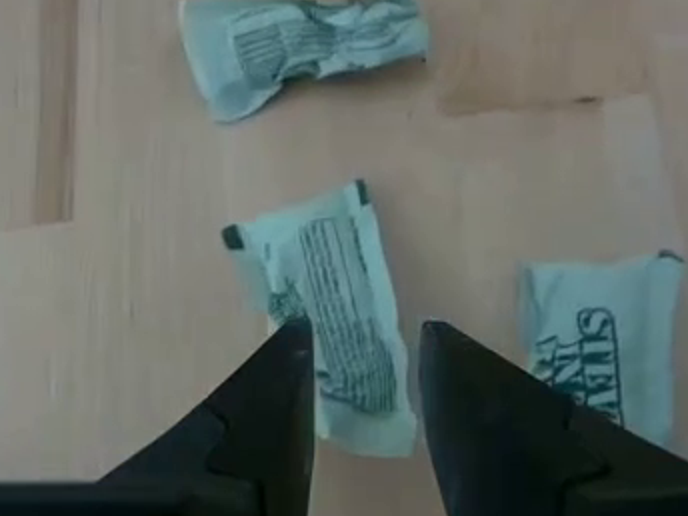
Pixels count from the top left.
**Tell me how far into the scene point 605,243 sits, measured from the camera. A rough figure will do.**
about 0.13 m

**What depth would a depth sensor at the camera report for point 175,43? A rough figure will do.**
about 0.15 m

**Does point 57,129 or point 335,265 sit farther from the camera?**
point 57,129

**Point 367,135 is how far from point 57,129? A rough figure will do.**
about 0.08 m

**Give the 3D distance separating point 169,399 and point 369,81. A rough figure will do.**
about 0.08 m

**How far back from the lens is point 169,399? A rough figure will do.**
about 0.14 m

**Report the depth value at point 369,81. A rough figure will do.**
about 0.15 m

